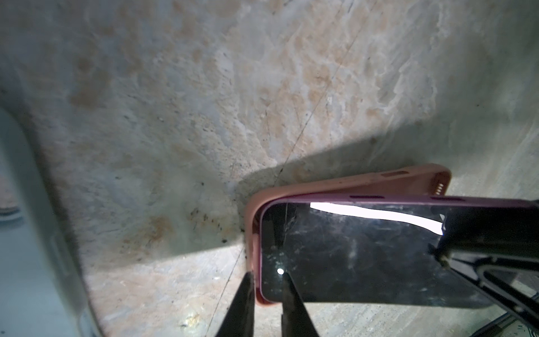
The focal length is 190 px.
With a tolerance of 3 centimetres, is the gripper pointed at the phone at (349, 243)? no
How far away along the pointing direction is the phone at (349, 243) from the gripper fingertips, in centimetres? Something like 1.4 centimetres.
